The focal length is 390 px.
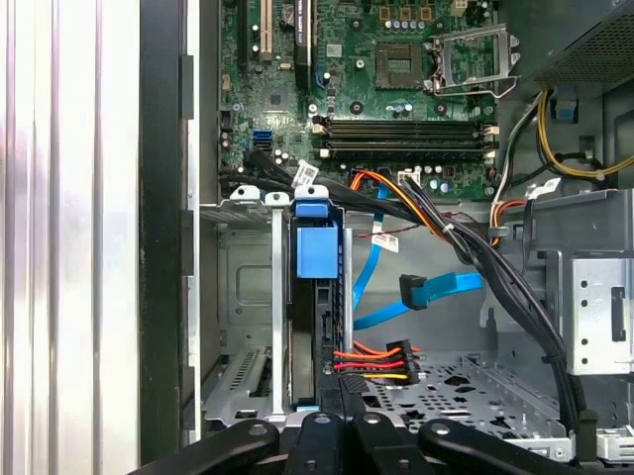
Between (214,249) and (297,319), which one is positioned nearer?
(297,319)

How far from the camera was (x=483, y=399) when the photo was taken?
0.277 metres

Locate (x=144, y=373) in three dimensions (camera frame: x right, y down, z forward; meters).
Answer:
(-0.081, 0.063, 0.186)

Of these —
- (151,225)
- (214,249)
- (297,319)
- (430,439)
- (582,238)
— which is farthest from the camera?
(214,249)

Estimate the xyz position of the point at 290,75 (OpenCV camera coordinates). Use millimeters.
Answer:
(-21, -148, 349)

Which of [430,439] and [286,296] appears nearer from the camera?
[430,439]

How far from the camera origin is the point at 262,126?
348 mm

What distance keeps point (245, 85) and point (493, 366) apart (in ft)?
1.101

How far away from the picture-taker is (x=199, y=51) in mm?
197

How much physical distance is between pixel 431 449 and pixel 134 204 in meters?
0.336

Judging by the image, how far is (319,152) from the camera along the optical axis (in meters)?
0.347

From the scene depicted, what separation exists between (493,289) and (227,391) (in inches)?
7.16

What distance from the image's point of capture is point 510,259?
304 mm

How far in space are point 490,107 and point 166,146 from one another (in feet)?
0.948

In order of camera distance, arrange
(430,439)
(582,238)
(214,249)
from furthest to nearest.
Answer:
(214,249), (582,238), (430,439)

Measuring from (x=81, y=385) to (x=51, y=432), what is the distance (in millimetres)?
51

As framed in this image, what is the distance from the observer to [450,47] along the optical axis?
13.60 inches

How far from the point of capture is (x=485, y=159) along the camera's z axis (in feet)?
1.147

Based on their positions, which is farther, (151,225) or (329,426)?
(151,225)

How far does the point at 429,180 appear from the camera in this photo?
0.348m

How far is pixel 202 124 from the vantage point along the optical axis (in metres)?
0.284

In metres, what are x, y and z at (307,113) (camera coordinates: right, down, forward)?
(-0.006, -0.114, 0.349)

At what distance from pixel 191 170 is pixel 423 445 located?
6.11 inches
